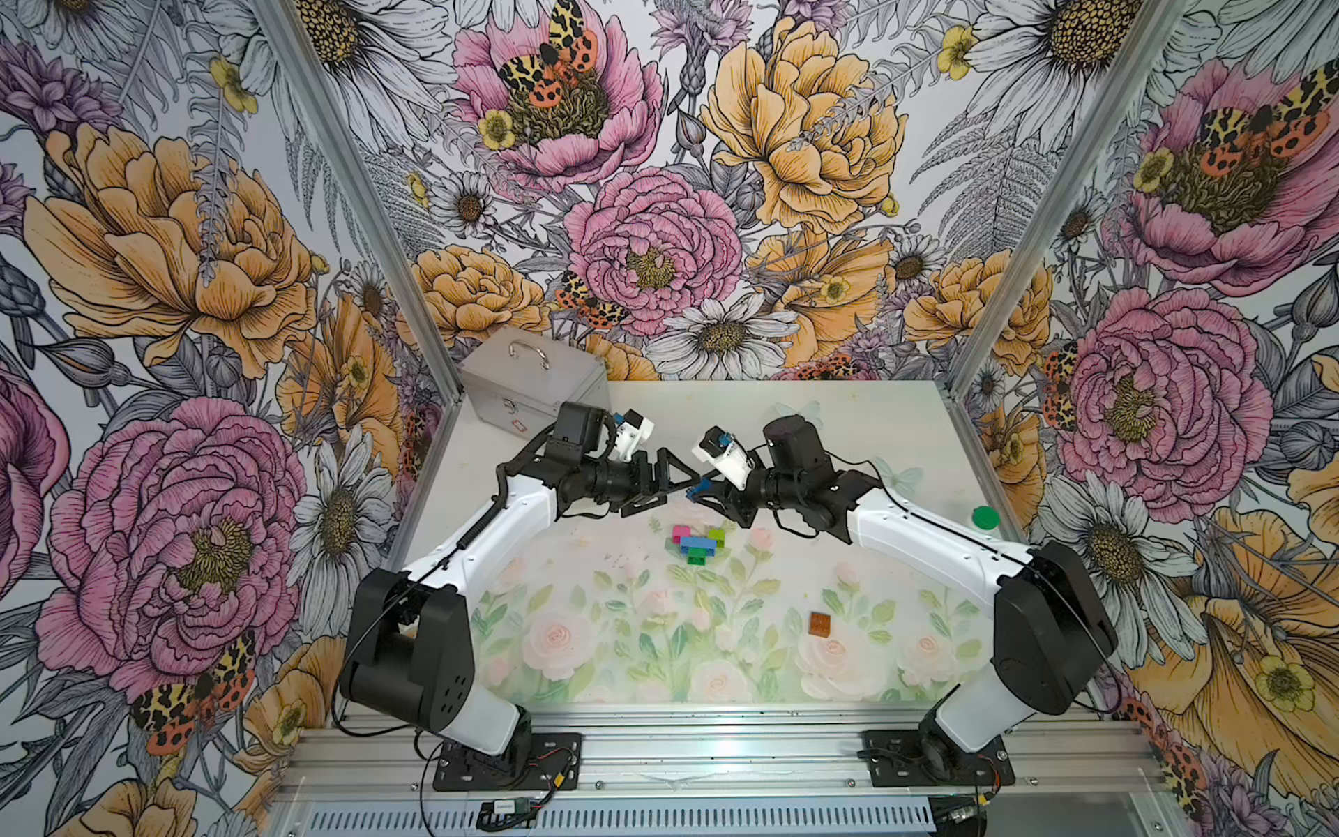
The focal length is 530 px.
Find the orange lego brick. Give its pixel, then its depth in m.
(819, 623), 0.869 m
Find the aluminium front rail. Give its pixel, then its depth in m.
(649, 756), 0.773 m
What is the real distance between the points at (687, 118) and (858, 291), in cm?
48.0
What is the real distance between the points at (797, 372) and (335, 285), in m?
0.928
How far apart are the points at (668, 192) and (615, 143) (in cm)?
11.6
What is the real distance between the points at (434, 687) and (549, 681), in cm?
42.7
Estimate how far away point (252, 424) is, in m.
0.694
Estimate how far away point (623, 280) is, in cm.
105.8
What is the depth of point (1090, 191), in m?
0.874
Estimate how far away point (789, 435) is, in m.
0.663
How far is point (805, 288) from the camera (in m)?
1.076
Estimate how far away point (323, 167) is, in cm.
83.3
